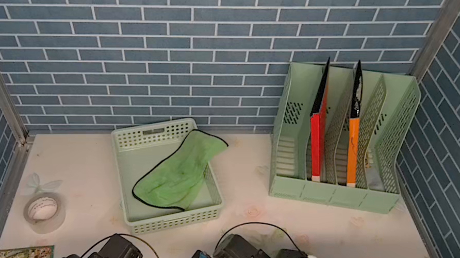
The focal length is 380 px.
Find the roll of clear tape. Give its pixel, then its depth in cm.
(43, 212), 102.5 cm
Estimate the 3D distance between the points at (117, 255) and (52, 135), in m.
0.744
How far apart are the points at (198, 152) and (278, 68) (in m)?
0.322
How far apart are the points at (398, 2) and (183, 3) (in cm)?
53.2
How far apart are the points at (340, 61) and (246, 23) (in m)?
0.306
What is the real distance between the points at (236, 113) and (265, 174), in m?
0.222
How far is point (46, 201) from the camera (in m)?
1.028
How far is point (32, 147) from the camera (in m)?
1.206
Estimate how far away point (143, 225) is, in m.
0.952
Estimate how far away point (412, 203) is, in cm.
112.0
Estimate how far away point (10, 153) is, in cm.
122.9
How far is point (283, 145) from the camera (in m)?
1.195
